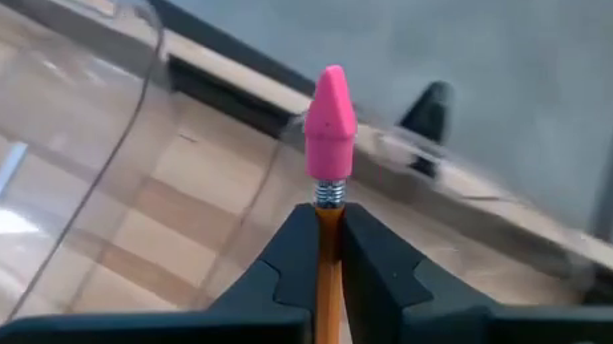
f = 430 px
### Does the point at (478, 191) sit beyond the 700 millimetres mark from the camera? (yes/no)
No.

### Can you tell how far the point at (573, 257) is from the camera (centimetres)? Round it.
34

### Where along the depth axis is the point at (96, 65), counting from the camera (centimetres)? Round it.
35

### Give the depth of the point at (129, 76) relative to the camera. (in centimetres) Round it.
35

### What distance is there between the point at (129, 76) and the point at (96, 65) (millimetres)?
30

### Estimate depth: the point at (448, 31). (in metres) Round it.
1.26

